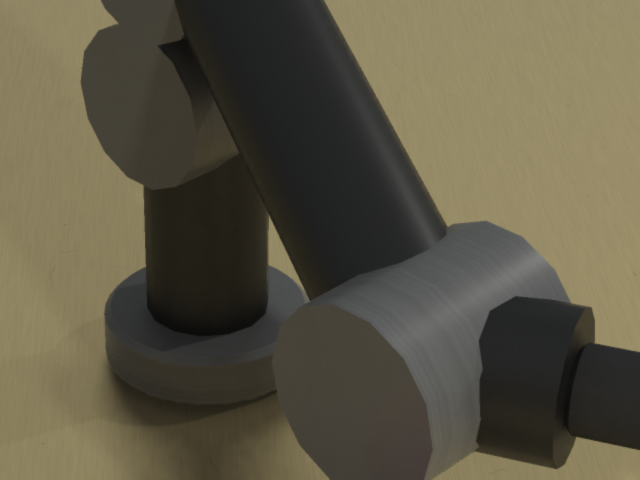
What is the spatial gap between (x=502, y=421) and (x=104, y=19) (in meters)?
0.884

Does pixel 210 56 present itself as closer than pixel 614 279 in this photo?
Yes

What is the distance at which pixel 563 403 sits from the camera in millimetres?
853

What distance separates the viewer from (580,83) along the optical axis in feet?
5.107

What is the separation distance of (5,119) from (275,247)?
0.282 meters

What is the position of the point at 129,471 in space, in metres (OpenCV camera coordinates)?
(-0.108, 0.132, 1.101)

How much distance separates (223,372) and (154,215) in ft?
0.332

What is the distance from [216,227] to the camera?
1124 millimetres

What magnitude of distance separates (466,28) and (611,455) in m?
0.607

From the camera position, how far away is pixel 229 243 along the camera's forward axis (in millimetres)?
1132

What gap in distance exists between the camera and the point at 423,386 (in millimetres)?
826

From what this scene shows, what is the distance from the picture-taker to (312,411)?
0.881m

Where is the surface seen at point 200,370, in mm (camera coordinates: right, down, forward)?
(-70, 77, 1141)

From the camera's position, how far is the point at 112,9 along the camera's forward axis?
1066mm

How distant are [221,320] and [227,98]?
0.708 feet

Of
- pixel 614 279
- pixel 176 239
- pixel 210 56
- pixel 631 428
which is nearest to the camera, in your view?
pixel 631 428

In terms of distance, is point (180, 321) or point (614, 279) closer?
point (180, 321)

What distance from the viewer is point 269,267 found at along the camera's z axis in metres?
1.231

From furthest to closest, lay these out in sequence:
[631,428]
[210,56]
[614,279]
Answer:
[614,279] → [210,56] → [631,428]

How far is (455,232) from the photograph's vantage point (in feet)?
2.972

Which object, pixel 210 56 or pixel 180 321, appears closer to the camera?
pixel 210 56

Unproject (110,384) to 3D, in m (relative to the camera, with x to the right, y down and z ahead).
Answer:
(-0.127, 0.088, 1.176)

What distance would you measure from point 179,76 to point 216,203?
9.8 centimetres
